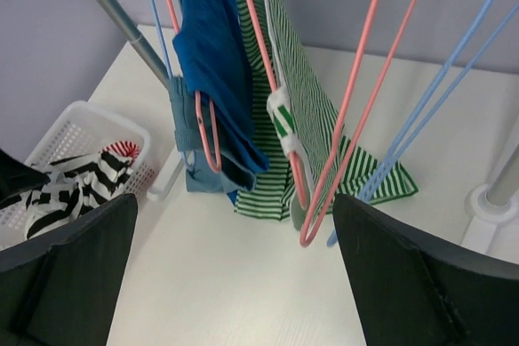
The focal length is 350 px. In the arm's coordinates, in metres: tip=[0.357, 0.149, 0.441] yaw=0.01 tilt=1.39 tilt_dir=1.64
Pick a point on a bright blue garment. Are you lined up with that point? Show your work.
Bright blue garment: pixel (210, 49)
Going straight down, the gripper lands at: (335, 303)
Gap right in the image ≈ -0.064 m
Gap up in the image ≈ 0.214 m
Image right, in the arm's axes = (cos(yaw), sin(yaw)) = (cos(0.01), sin(0.01)) = (1.000, 0.010)
Image up, in the arm's axes = (-sin(yaw), cos(yaw)) = (-0.010, 1.000)
Move = gap right · image right + gap up · image up = -0.064 · (1.000, 0.010) + 0.214 · (-0.010, 1.000) = (-0.066, 0.213) m
Goal = tip + move = (0.357, 0.149) + (-0.066, 0.213) = (0.291, 0.362) m
Length of the move = √((-0.066)² + 0.213²) = 0.223 m
Lined up (within 0.02 m)? 0.223 ≥ 0.02, so no
